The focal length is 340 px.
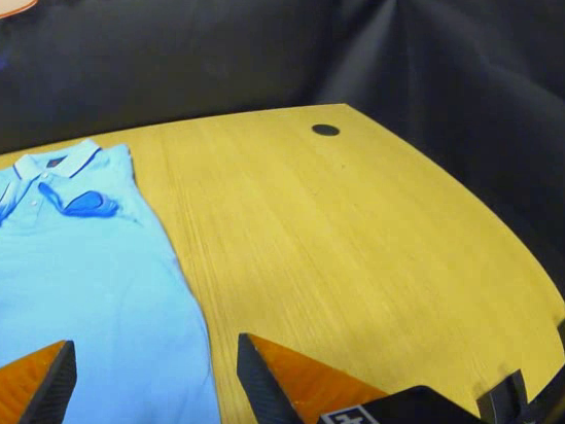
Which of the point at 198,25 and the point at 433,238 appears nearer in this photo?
the point at 433,238

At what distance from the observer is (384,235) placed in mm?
375

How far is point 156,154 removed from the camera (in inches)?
19.57

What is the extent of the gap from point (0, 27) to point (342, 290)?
0.698 metres

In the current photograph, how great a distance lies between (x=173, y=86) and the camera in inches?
23.16

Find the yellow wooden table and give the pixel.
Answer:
[367, 257]

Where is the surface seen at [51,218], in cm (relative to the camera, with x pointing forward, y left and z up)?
(33.9, 28.5, -1.1)

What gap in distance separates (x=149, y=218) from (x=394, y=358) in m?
0.309

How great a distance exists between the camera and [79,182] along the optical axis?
41.1 cm

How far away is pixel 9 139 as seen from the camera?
1.571 feet

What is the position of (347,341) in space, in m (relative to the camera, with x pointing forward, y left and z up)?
(0.261, -0.064, -0.120)

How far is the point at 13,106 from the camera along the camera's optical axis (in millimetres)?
444

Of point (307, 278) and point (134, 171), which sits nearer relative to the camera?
point (307, 278)

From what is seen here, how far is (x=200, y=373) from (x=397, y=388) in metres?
0.164

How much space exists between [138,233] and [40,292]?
133mm

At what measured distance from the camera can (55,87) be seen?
18.47 inches

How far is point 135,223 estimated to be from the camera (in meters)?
0.352

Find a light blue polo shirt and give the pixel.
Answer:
(59, 298)

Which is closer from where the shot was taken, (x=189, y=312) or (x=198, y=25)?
(x=189, y=312)
